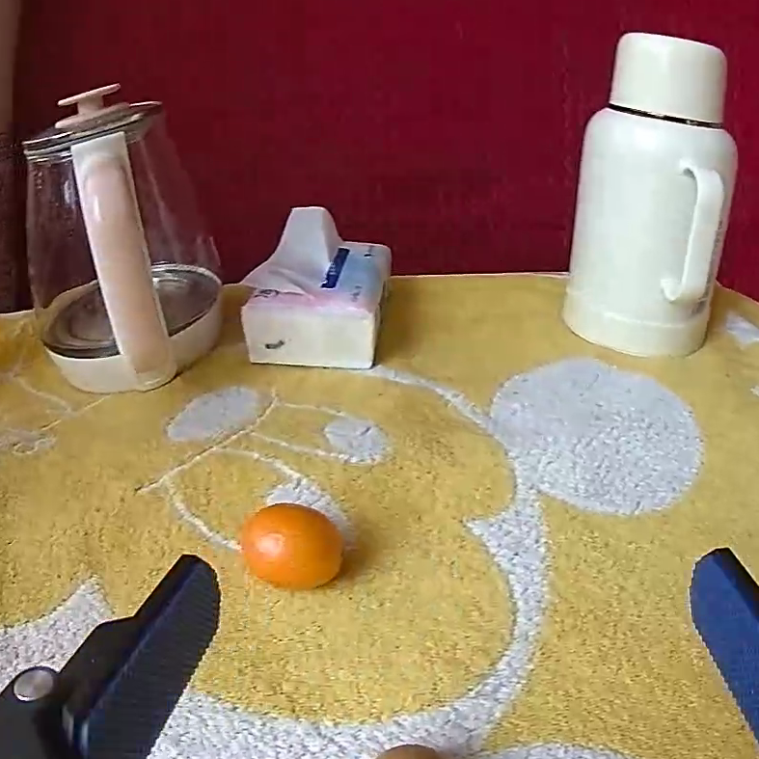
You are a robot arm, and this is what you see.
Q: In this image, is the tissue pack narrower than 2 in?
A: nope
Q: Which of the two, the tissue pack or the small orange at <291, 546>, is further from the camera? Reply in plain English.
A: It would be the tissue pack.
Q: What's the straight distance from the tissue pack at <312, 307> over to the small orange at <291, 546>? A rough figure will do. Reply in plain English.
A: I get 8 in.
